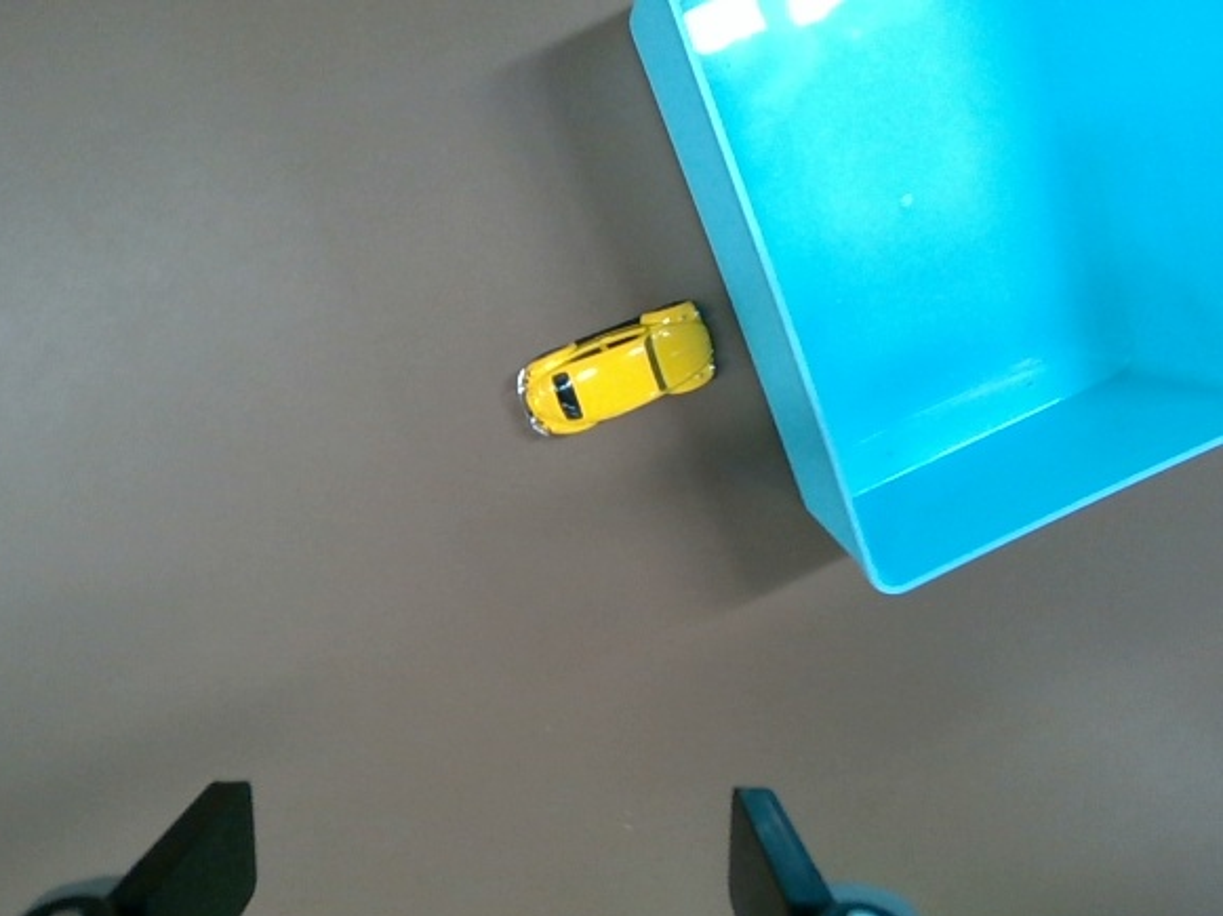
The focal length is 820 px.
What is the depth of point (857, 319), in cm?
48.0
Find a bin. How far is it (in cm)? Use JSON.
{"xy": [771, 316], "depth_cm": 38.4}
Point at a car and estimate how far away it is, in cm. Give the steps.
Position in the image: (613, 369)
Edges: (525, 407), (710, 336)
Size in pixels = √((710 - 525)² + (407 - 336)²) = 198 px
Physical size ≈ 10.8 cm
Depth = focal length · physical size / size in pixels = 820 · 10.8 / 198 = 44.7 cm
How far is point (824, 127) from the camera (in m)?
0.45
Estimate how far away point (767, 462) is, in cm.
49.7
